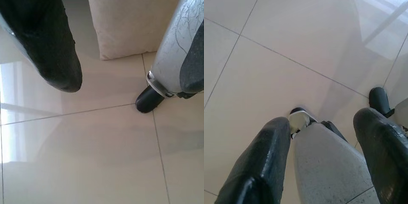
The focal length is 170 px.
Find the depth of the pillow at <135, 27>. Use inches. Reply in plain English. Estimated at 16.9 inches.
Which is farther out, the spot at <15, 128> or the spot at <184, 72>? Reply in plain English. That would be the spot at <15, 128>.
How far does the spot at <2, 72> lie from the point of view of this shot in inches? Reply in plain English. Approximately 29.4 inches.
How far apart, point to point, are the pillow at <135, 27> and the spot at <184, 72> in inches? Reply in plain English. Somewhere around 14.8 inches.
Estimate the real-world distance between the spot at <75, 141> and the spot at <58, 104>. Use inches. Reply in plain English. 6.2 inches
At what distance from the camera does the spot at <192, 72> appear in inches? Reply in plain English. I'd say 3.4 inches.
